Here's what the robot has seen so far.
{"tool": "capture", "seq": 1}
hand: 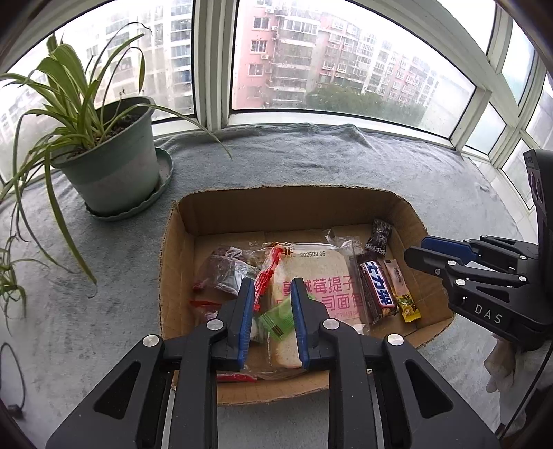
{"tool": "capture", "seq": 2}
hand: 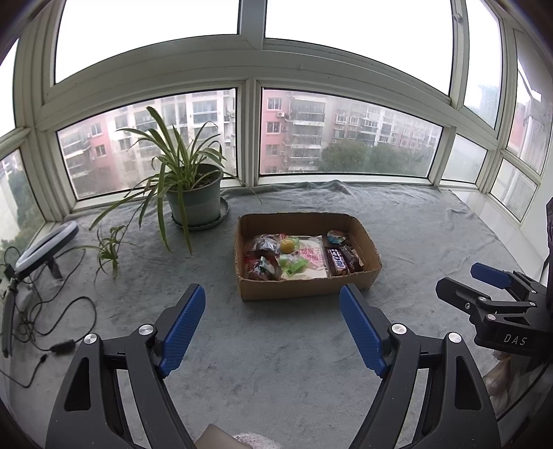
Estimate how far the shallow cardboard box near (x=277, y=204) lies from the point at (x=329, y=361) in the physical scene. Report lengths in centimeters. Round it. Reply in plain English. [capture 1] It's about 17 centimetres.
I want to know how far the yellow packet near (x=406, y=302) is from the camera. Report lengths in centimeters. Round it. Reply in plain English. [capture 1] 20 centimetres, roughly.
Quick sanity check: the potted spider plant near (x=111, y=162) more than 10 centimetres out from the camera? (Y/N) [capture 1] Y
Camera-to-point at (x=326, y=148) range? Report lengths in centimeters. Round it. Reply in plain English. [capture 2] It's about 67 centimetres away.
